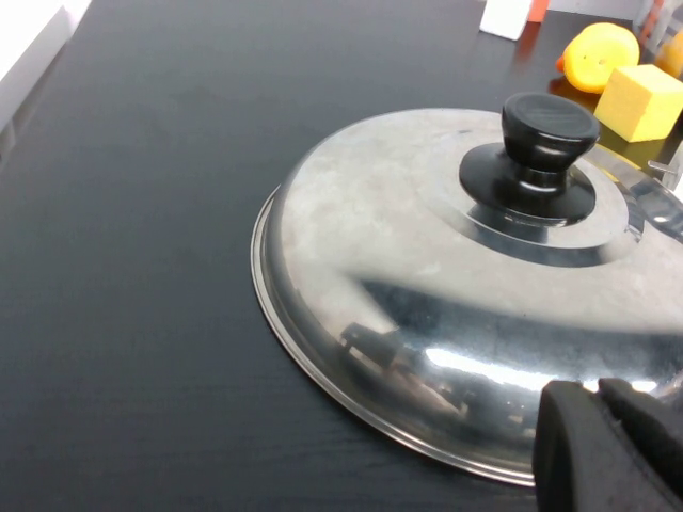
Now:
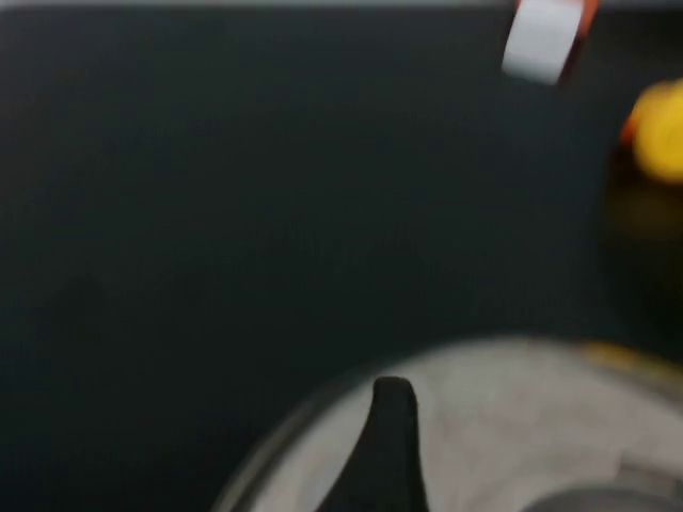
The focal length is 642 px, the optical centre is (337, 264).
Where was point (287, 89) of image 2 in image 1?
out of view
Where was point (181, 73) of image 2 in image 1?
out of view
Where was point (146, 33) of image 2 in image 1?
out of view
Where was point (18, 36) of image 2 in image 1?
out of view
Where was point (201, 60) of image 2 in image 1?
out of view
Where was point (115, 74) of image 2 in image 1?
out of view
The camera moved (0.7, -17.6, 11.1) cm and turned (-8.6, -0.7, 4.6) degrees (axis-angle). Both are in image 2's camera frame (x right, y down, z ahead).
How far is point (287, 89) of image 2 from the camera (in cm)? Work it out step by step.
In image 1: out of view, so can't triangulate
Estimated depth ~ 31.1 cm
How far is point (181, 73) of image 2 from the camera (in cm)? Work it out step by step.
In image 1: out of view, so can't triangulate
Estimated depth ~ 31.5 cm
